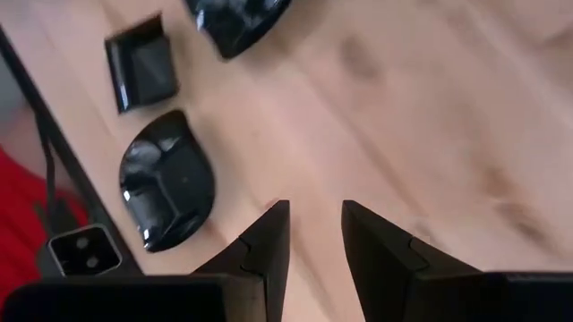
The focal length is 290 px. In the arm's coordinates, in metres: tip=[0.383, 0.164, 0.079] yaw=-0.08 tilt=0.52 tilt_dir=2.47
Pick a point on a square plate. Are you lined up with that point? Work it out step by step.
Square plate: pixel (141, 72)
Spot straight below the gripper: (362, 182)
Offset right in the picture: about -0.173 m
Offset up in the picture: about 0.080 m
Picture right, in the arm's axes = (cos(yaw), sin(yaw)) = (cos(-0.08), sin(-0.08)) = (0.997, -0.080)
Picture up, in the arm's axes = (-sin(yaw), cos(yaw)) = (0.080, 0.997)
Move = offset right * picture right + offset up * picture up = -0.173 * (0.997, -0.080) + 0.080 * (0.080, 0.997) = (-0.166, 0.094) m
New position = tip + move = (0.383, 0.164) + (-0.166, 0.094) = (0.217, 0.258) m
Distance to move = sqrt((-0.166)^2 + 0.094^2) = 0.191 m
Lined up (within 0.02 m)? 0.191 >= 0.02, so no
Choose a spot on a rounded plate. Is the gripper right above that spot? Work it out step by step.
Rounded plate: pixel (167, 193)
Spot straight below the gripper: (362, 182)
Offset right in the picture: about -0.129 m
Offset up in the picture: about -0.012 m
Picture right, in the arm's axes = (cos(yaw), sin(yaw)) = (cos(-0.08), sin(-0.08)) = (0.997, -0.080)
Picture up, in the arm's axes = (-sin(yaw), cos(yaw)) = (0.080, 0.997)
Move = offset right * picture right + offset up * picture up = -0.129 * (0.997, -0.080) + (-0.012) * (0.080, 0.997) = (-0.130, -0.002) m
New position = tip + move = (0.383, 0.164) + (-0.130, -0.002) = (0.253, 0.162) m
Distance to move = sqrt((-0.130)^2 + (-0.002)^2) = 0.130 m
Lined up (within 0.02 m)? 0.130 >= 0.02, so no
